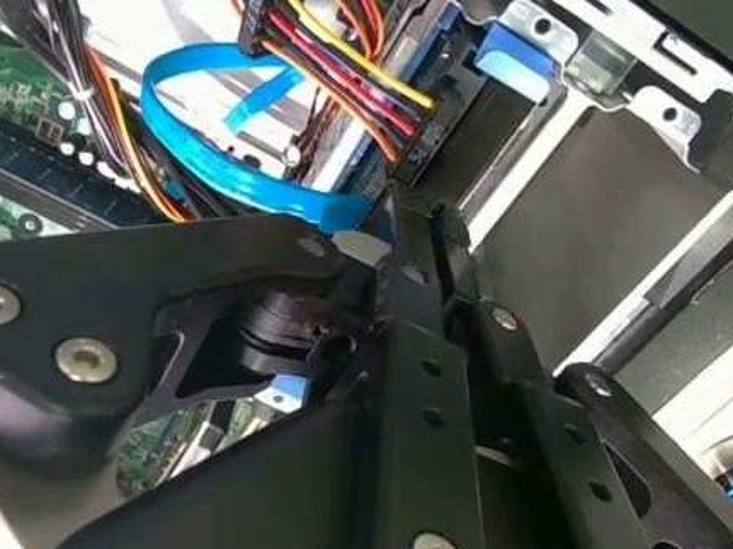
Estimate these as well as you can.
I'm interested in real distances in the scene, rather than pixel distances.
(1) How far is point x=492, y=502 to point x=2, y=199?
Solution: Point x=2, y=199 lies at a distance from point x=492, y=502 of about 322 millimeters.
(2) how far away is point x=546, y=136 from point x=250, y=379
Solution: As the crow flies, point x=250, y=379 to point x=546, y=136 is 92 millimeters.
(3) Please tell me the depth of point x=725, y=56 as seen from the camera.
Solution: From the lens, point x=725, y=56 is about 132 millimeters away.
(4) the depth at point x=482, y=67?
Solution: The distance between the lens and point x=482, y=67 is 143 millimeters.
(5) Point x=2, y=199 and point x=199, y=393: which is further from the camera?
Solution: Given point x=2, y=199 and point x=199, y=393, the farther one from the lens is point x=2, y=199.
(6) Point x=250, y=379 is how far from the camera?
Solution: From the viewpoint of this photo, point x=250, y=379 is 111 millimeters away.
(7) Estimate the distance between the camera and point x=492, y=502.
Solution: The camera is separated from point x=492, y=502 by 84 millimeters.
(8) What depth does the camera see point x=546, y=136 at?
Solution: The camera is separated from point x=546, y=136 by 158 millimeters.
